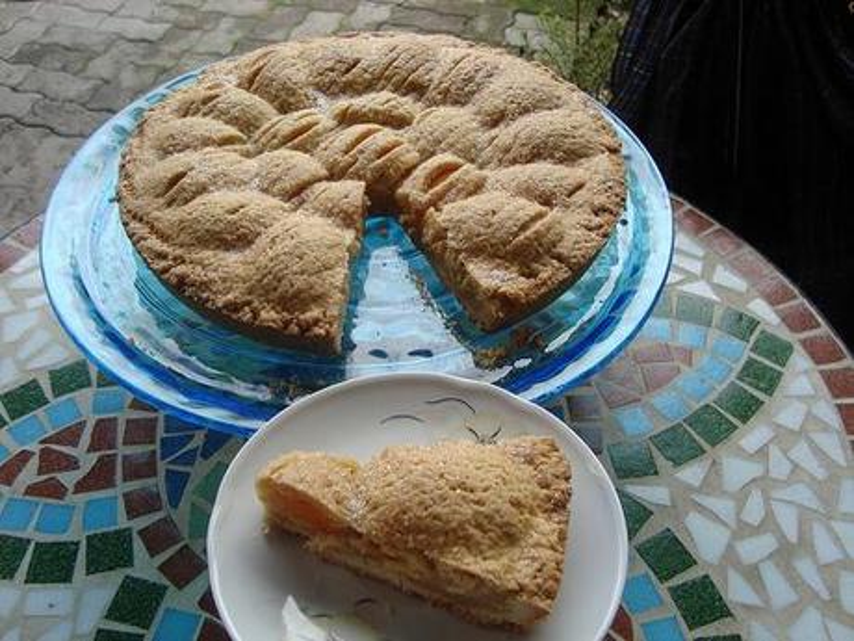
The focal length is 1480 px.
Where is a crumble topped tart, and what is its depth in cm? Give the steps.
Location: (357, 153)
Endpoints: (119, 194), (621, 164)
Apparent span = sqrt((621 - 119)^2 + (194 - 164)^2) = 503 px
Actual span ≈ 26.0 cm
Distance from the camera = focal length * actual span / apparent span = 1480 * 26.0 / 503 = 76.5 cm
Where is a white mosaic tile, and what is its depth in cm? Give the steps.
Location: (799, 497)
Endpoints: (773, 491), (823, 506)
Apparent span = sqrt((823 - 773)^2 + (506 - 491)^2) = 52 px
Actual span ≈ 2.4 cm
Distance from the camera = focal length * actual span / apparent span = 1480 * 2.4 / 52 = 68.3 cm
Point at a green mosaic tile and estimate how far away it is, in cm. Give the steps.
Location: (136, 602)
Endpoints: (108, 619), (164, 586)
Apparent span = sqrt((164 - 108)^2 + (619 - 586)^2) = 65 px
Actual span ≈ 2.9 cm
Distance from the camera = focal length * actual span / apparent span = 1480 * 2.9 / 65 = 66.0 cm
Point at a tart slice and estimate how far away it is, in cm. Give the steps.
Location: (435, 519)
Endpoints: (257, 489), (565, 541)
Apparent span = sqrt((565 - 257)^2 + (541 - 489)^2) = 312 px
Actual span ≈ 12.4 cm
Distance from the camera = focal length * actual span / apparent span = 1480 * 12.4 / 312 = 58.8 cm
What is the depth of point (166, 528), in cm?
67.8
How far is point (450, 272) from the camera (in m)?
0.74
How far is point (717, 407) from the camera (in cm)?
72.9
